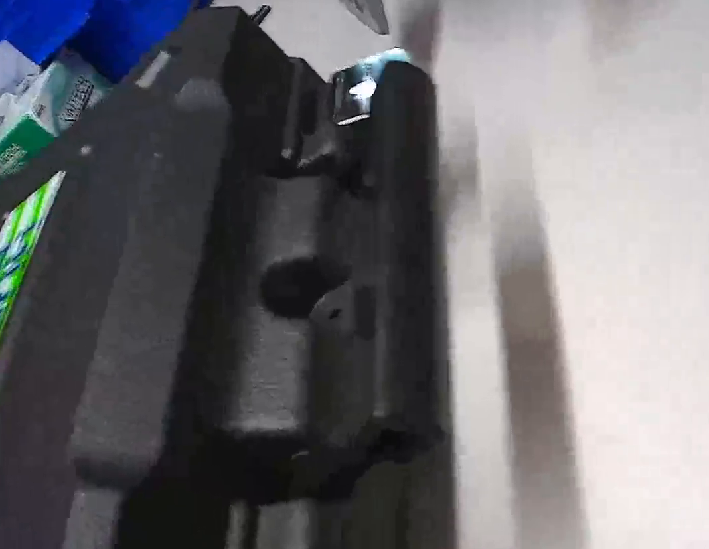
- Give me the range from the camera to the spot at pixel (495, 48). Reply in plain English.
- About 12.7in.
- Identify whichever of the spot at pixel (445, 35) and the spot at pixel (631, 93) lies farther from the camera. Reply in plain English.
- The spot at pixel (445, 35) lies farther out.
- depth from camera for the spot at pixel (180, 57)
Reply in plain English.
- Roughly 9.3in.
